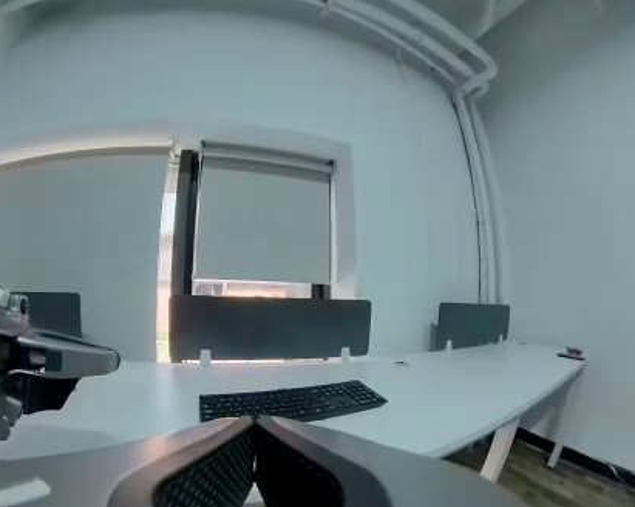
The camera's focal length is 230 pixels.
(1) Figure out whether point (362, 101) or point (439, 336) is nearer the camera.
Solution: point (439, 336)
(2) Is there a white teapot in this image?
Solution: no
